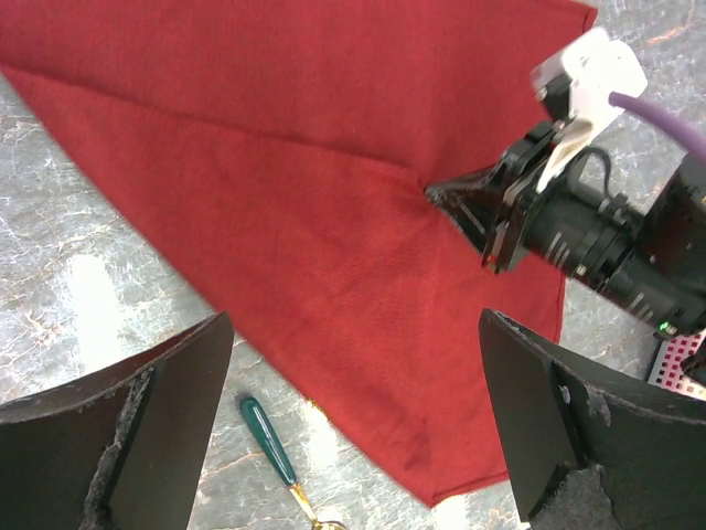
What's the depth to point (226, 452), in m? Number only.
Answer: 0.331
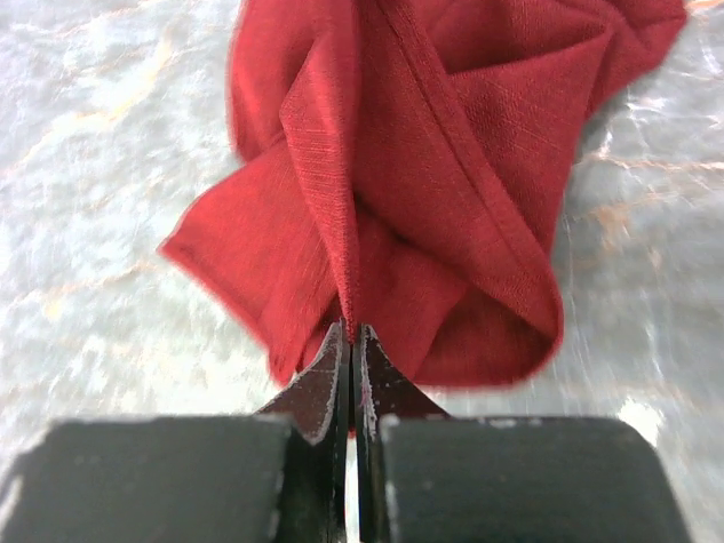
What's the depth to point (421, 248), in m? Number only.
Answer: 0.186
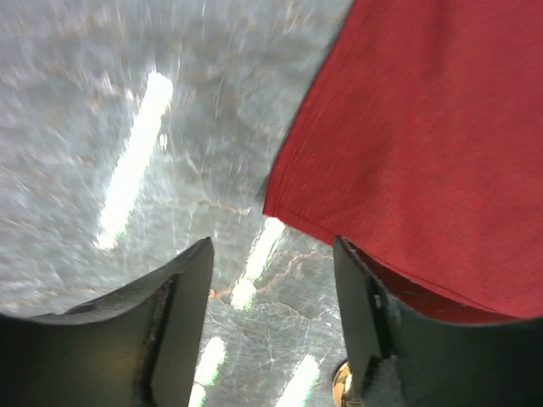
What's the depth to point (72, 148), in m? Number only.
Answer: 0.186
